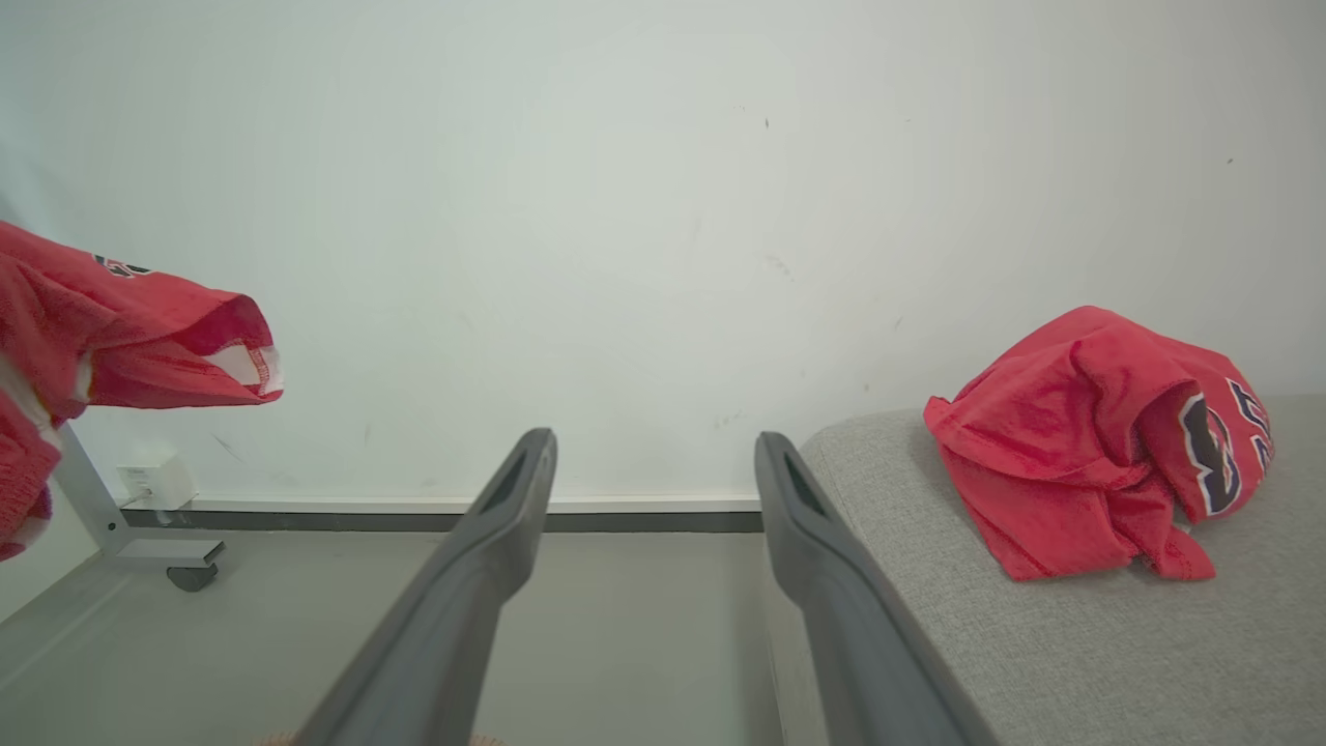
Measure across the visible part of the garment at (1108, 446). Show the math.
Physical size ≈ 17.4 cm
Edges: (1042, 327), (1182, 578)
Size in pixels = √((1182 - 1042)² + (578 - 327)²) = 287 px
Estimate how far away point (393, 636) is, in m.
0.065
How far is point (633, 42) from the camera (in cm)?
54.0
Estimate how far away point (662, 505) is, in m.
0.801
